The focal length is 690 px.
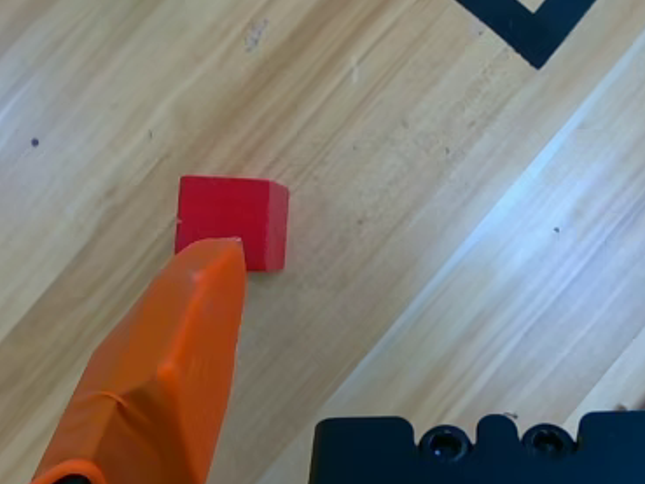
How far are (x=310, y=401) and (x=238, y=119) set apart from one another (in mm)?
141

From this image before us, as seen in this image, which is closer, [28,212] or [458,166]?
[458,166]

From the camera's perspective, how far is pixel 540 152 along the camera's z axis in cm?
32.2

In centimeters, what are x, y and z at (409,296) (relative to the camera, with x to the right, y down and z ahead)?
(4.2, 2.6, 32.9)

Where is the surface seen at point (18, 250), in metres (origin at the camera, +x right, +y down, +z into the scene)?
(-0.148, 0.004, 0.358)

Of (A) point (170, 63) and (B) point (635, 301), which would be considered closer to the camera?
(B) point (635, 301)

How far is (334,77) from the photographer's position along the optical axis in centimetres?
33.8

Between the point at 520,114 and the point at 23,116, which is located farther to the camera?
the point at 23,116

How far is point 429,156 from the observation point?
330 mm

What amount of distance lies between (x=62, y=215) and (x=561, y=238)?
24.5 cm

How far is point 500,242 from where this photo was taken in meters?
0.32

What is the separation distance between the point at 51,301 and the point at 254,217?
12.8 centimetres

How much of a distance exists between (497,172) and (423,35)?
7.6 cm

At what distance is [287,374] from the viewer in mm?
336

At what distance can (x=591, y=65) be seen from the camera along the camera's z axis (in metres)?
0.32

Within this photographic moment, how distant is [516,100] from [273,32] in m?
0.12

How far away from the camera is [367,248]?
1.092ft

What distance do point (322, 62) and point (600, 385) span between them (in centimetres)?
20.6

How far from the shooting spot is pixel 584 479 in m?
0.07

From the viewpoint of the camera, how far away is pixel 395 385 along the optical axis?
1.079ft

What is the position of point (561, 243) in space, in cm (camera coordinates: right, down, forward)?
(11.5, 0.1, 31.9)
